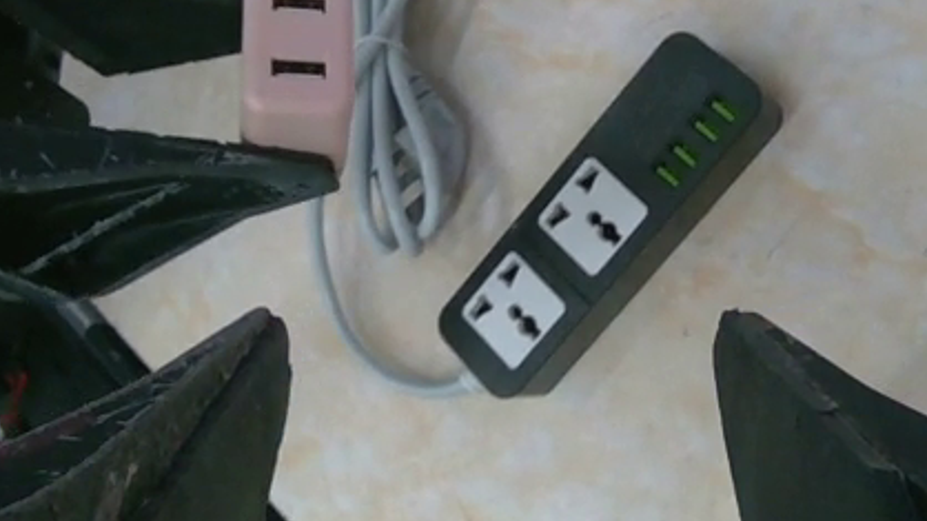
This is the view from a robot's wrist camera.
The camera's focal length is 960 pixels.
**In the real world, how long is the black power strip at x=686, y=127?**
0.16 metres.

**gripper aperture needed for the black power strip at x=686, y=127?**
0.05 metres.

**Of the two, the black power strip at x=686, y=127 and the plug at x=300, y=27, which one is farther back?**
The black power strip.

